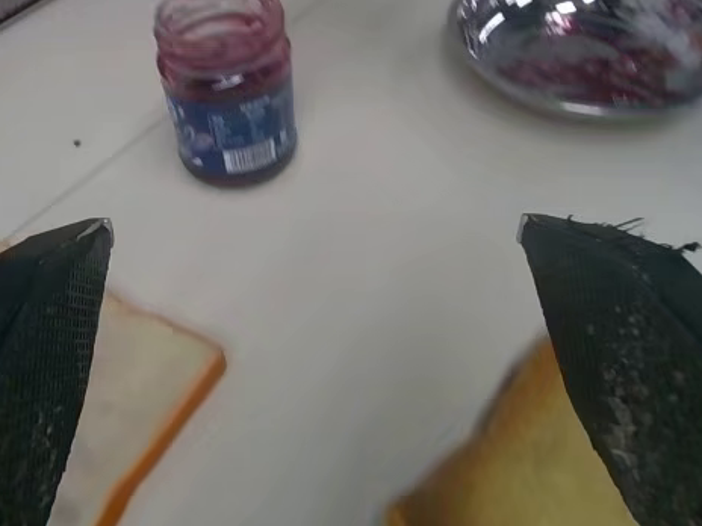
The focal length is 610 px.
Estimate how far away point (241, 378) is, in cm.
21.9
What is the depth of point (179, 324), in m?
0.24
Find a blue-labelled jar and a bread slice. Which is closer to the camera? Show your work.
Blue-labelled jar: pixel (220, 29), depth ≈ 23.9 cm
Bread slice: pixel (156, 371), depth ≈ 21.1 cm
Depths: 21.1 < 23.9
Closer: bread slice
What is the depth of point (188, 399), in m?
0.20
